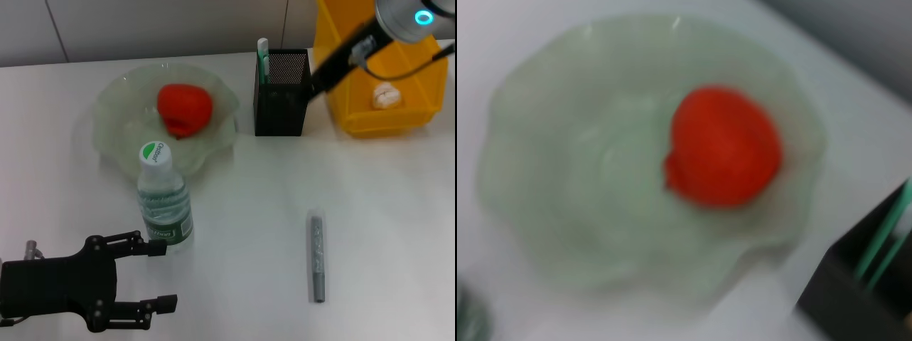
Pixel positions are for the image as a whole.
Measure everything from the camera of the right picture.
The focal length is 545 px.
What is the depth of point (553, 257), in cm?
31.8
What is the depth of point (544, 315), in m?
0.339
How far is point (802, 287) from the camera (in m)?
0.362
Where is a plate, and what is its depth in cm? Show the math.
Location: (548, 187)
Endpoints: (486, 136), (817, 174)
Span in pixels = sqrt((817 - 486)^2 + (174 - 136)^2) = 333 px
True span: about 20.8 cm
Distance = focal length * true span / span in pixels = 545 * 20.8 / 333 = 34.0 cm
